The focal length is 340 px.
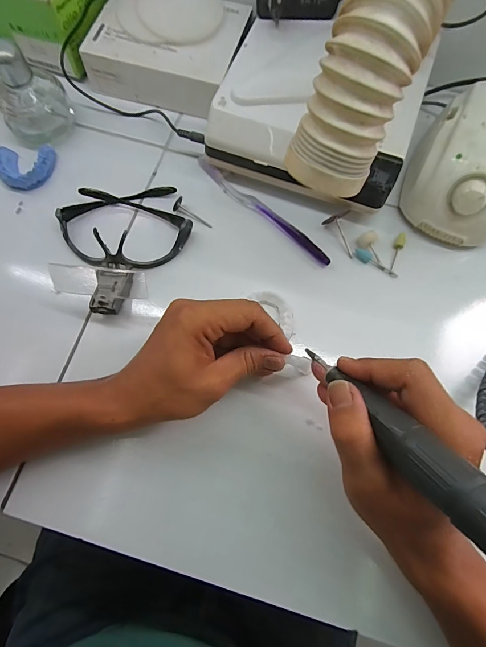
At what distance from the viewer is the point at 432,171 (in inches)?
13.58

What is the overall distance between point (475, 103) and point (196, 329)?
34.0cm

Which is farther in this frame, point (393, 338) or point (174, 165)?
point (174, 165)

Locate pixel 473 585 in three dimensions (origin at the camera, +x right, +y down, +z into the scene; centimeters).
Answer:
(14.2, 16.2, 20.5)

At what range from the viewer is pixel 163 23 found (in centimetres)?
40.8

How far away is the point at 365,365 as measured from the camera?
0.222 metres

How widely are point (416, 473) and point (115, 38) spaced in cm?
51.6

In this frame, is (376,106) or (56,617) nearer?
(376,106)

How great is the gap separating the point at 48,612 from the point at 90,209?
498 mm

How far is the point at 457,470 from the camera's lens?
0.165 meters

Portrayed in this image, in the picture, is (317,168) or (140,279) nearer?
(317,168)

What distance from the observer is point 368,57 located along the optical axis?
0.205m

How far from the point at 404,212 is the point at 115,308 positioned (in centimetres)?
31.7

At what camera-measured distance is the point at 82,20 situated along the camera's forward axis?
405mm

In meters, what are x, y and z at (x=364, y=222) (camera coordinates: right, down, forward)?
(0.131, -0.108, 0.382)

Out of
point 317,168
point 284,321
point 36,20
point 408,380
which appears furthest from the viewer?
point 36,20

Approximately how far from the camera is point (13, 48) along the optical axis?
0.348 meters

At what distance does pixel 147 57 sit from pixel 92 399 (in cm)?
38.1

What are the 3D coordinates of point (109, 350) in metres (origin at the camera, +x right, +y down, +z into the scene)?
(-0.130, 0.027, 0.330)

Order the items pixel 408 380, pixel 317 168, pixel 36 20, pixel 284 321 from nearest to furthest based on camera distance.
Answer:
1. pixel 408 380
2. pixel 317 168
3. pixel 284 321
4. pixel 36 20

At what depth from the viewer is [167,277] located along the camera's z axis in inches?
13.92

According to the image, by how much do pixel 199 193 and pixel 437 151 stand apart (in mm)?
240

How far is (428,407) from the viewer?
195mm
